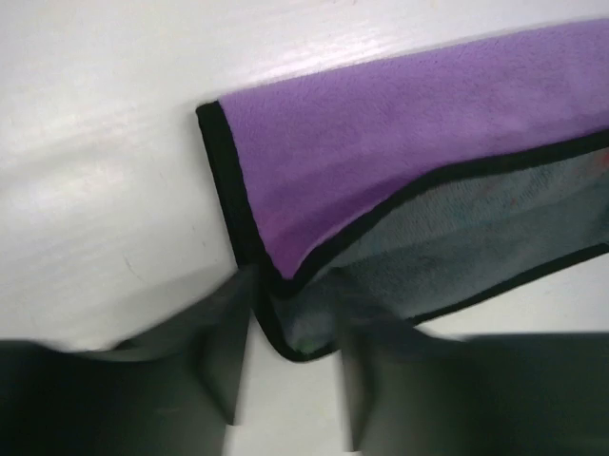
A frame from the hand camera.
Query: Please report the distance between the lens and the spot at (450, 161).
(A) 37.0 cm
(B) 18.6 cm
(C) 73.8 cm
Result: B
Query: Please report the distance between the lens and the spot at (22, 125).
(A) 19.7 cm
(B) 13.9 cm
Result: B
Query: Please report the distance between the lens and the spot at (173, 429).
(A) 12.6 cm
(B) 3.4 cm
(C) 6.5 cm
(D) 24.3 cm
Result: C
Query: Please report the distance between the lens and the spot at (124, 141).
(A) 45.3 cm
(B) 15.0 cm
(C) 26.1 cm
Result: B
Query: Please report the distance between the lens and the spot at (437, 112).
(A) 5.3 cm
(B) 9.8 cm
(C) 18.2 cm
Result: C
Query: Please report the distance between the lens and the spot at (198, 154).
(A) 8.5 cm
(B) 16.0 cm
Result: B
